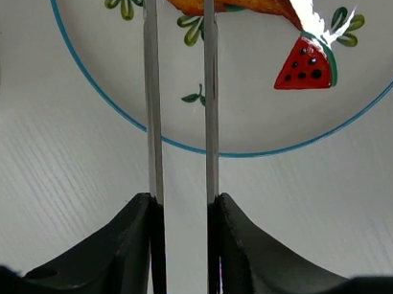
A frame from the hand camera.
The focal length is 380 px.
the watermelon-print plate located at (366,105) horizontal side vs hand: Right.
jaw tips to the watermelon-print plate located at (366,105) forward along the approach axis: 0.078 meters.
